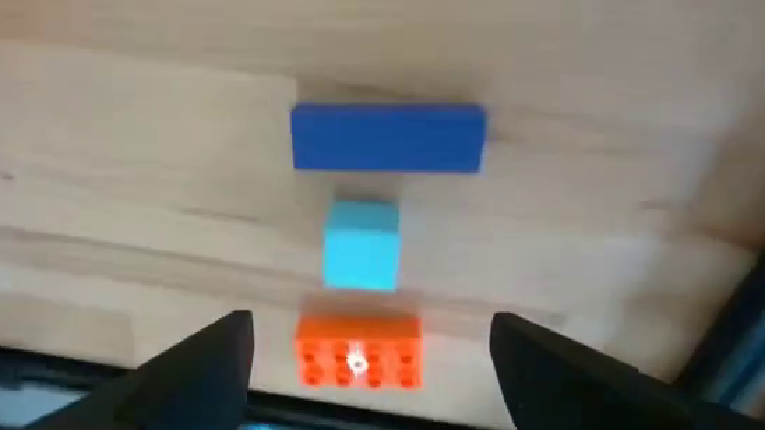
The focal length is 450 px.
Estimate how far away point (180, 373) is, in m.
0.070
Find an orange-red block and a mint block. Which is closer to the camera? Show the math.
Orange-red block: at (356, 348), depth ≈ 22.8 cm
Mint block: at (362, 245), depth ≈ 18.7 cm
Compare the depths: 18.7 < 22.8
Answer: mint block
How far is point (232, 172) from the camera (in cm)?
21.1
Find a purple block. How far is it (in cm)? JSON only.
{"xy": [388, 137], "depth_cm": 17.5}
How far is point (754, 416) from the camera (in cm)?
20.9
